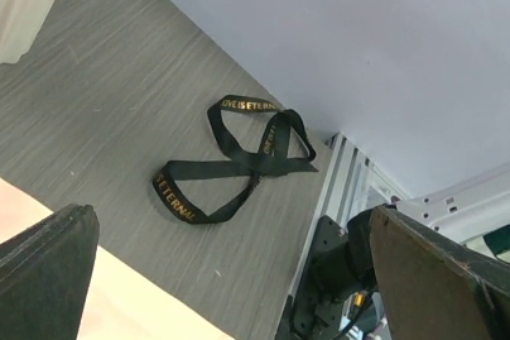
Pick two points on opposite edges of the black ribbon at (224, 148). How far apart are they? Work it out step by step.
Actual size ~ 12.2 cm
Edge pixels: (208, 119), (250, 195)
Apparent size = sqrt((250 - 208)**2 + (195 - 119)**2) = 87 px
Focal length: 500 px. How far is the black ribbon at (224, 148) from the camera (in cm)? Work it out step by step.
Distance = focal length * actual size / apparent size = 500 * 12.2 / 87 = 70.1 cm
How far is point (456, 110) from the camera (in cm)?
79.3
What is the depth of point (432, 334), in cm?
10.1
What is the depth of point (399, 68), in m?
0.778
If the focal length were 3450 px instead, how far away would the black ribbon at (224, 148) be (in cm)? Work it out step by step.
Distance = focal length * actual size / apparent size = 3450 * 12.2 / 87 = 483.8 cm
